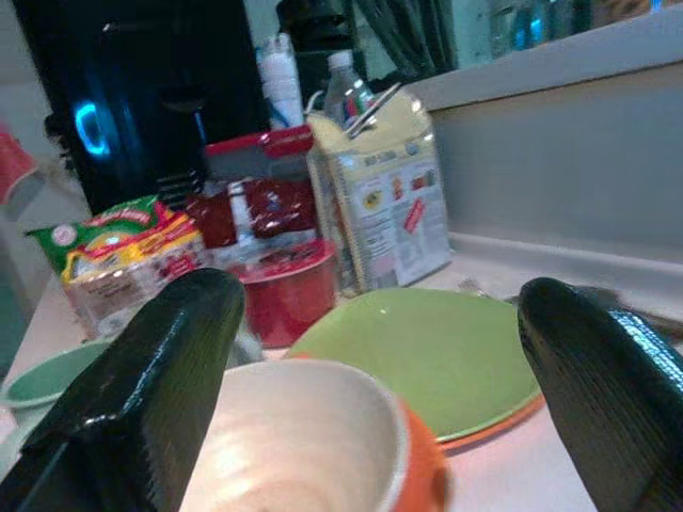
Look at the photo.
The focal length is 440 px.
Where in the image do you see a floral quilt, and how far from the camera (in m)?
Not in view
How far from the camera would you say the cream bowl at (300, 437) is?
0.243 m
